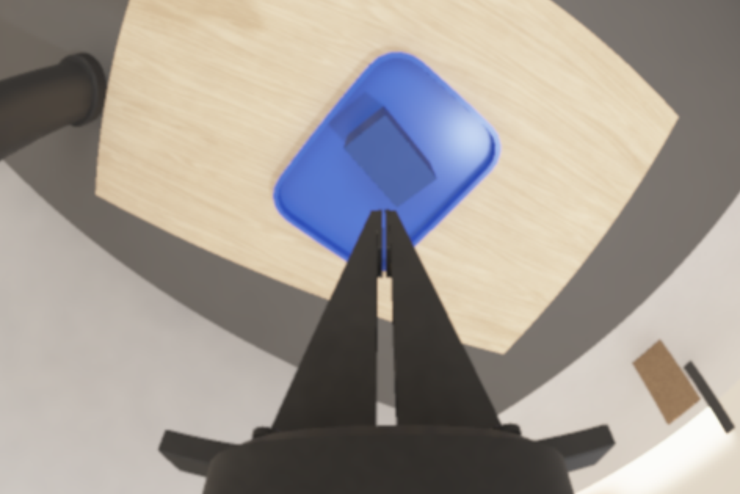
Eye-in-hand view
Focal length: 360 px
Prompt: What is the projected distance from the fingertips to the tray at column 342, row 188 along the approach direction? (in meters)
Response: 0.226 meters.

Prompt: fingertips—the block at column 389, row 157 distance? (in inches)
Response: 7.3 inches.

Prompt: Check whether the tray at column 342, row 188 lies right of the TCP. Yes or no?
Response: No.

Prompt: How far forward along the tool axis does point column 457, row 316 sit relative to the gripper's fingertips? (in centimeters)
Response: 22.6 centimeters.

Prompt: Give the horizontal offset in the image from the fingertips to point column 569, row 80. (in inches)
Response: 7.9 inches to the right.

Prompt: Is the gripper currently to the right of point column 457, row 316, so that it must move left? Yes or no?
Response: No.

